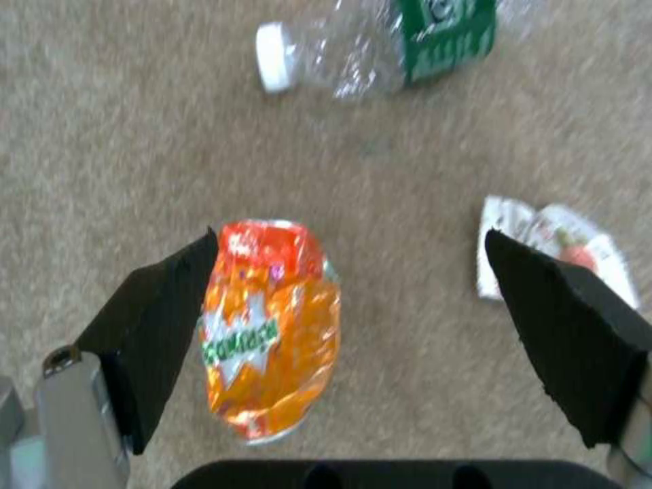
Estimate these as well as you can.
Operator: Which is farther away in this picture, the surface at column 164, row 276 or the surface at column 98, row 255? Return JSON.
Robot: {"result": "surface at column 98, row 255"}
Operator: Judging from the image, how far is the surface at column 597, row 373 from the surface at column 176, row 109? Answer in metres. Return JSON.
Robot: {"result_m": 0.187}
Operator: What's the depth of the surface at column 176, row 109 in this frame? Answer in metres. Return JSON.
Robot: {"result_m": 0.172}
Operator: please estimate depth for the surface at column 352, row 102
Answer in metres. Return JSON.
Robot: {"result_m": 0.163}
